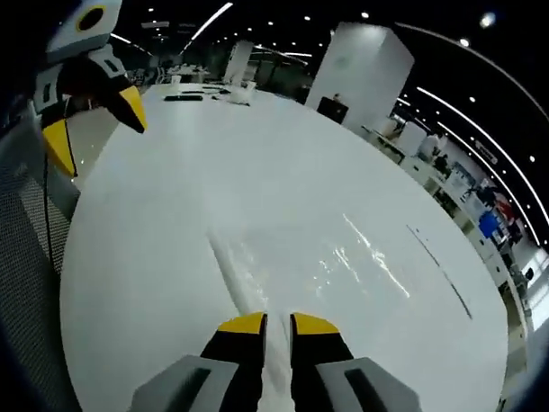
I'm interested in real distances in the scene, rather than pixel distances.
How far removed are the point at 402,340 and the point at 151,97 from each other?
3.593ft

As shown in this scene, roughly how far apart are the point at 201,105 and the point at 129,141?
0.40 m

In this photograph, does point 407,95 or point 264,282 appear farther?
point 407,95

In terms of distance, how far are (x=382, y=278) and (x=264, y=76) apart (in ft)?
19.42

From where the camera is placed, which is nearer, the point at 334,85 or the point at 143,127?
the point at 143,127

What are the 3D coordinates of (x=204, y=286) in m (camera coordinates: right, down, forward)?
(-0.062, 0.070, 0.149)

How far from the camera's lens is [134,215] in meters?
0.18

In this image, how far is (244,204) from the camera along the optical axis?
0.25m

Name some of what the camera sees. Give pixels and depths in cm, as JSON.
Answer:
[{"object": "bag", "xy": [339, 261], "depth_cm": 22.0}]

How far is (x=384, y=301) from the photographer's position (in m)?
0.19

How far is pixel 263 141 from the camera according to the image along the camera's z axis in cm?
44.8

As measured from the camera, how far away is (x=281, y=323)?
14.2 centimetres

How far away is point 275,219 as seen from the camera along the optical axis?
24.6 centimetres

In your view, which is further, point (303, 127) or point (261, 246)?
point (303, 127)

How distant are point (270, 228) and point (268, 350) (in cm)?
13.9

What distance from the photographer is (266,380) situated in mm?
99

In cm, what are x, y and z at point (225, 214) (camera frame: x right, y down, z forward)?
(-5.9, 1.0, 22.5)

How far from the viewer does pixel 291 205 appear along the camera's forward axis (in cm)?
27.9
